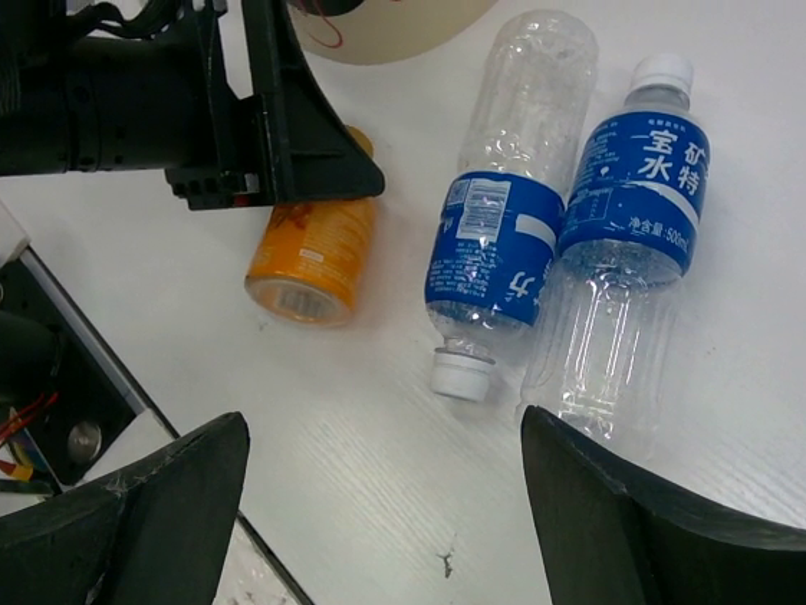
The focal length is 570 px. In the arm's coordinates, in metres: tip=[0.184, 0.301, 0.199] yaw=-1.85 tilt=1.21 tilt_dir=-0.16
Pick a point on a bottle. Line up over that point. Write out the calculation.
Bottle: at (502, 219)
Where the gripper would land: (498, 479)
Offset right in the image ≈ 0.021 m
Offset up in the image ≈ 0.116 m
Image right, in the arm's axes = (cos(yaw), sin(yaw)) = (cos(-1.85), sin(-1.85)) = (-0.276, -0.961)
Image up, in the arm's axes = (-sin(yaw), cos(yaw)) = (0.961, -0.276)
Move = offset right × image right + offset up × image up = 0.021 × (-0.276, -0.961) + 0.116 × (0.961, -0.276) = (0.106, -0.052) m
Goal = tip + move = (0.184, 0.301) + (0.106, -0.052) = (0.290, 0.249) m
Length of the move = √(0.106² + (-0.052)²) = 0.118 m
Lined up before the move (within 0.02 m)? 0.118 ≥ 0.02, so no
